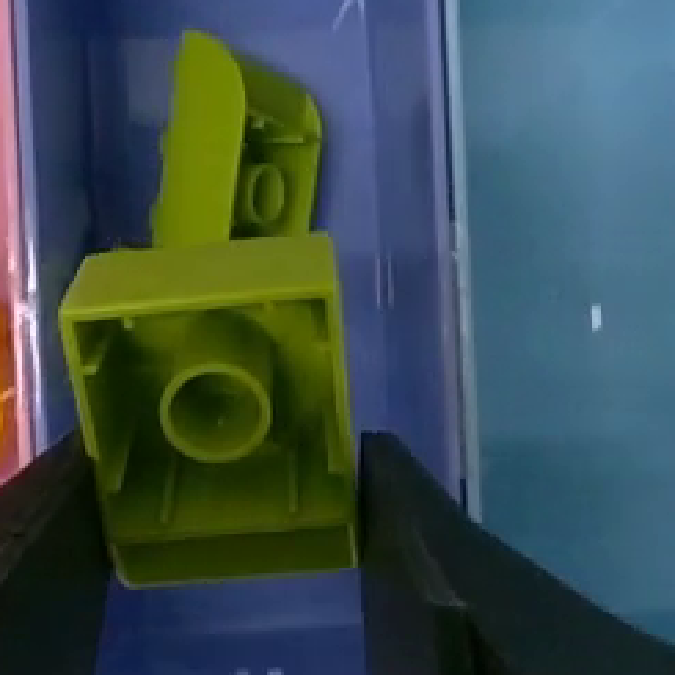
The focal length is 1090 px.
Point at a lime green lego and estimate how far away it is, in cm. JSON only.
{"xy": [205, 351], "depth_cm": 12.7}
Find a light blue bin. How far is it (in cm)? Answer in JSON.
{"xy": [657, 188], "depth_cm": 25.9}
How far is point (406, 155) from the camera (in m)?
0.213
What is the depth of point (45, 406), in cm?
18.7
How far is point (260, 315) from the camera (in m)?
0.132
